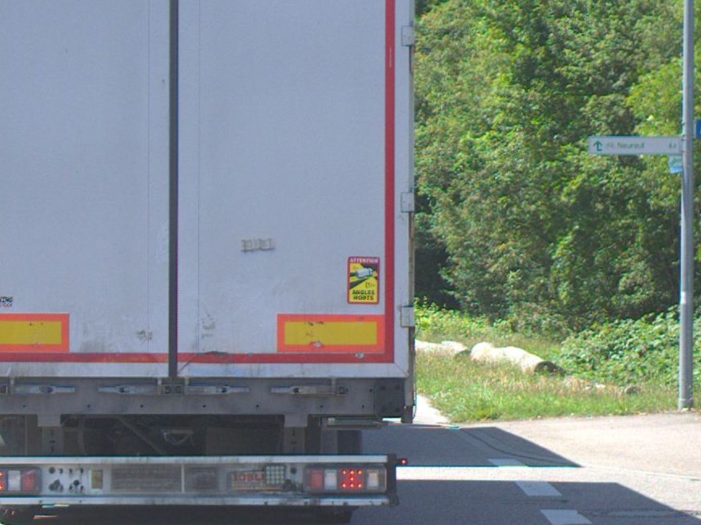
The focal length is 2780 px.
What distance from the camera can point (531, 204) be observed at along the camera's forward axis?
62.3 metres

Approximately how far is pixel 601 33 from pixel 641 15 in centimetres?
139

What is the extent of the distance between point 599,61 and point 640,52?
0.99 m

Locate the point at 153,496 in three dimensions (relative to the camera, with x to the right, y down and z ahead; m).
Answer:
(-1.02, 1.21, 14.45)

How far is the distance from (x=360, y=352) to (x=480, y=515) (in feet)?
15.0

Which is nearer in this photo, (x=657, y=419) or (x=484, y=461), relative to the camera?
(x=484, y=461)

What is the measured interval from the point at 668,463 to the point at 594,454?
1.39m

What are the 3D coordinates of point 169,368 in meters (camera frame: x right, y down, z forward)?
(-0.92, 0.53, 14.11)

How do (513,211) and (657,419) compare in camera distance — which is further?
(513,211)

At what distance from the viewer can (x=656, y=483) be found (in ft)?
71.9

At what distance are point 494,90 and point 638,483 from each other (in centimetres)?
4220

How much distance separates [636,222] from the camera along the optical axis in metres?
60.0

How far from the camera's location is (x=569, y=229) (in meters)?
62.8

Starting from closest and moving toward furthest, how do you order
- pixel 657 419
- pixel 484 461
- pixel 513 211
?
pixel 484 461 < pixel 657 419 < pixel 513 211

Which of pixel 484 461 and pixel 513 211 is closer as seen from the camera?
pixel 484 461

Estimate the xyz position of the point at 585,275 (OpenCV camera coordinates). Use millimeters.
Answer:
(4842, 251, 57589)

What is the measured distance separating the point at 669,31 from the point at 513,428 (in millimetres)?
17395

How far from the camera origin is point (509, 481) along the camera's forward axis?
22.0 metres

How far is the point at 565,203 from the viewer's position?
61868mm

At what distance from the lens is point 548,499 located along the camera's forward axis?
20195mm

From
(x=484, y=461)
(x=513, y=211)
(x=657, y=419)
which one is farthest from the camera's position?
(x=513, y=211)

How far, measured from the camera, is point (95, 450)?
1651 cm

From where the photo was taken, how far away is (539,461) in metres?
24.2
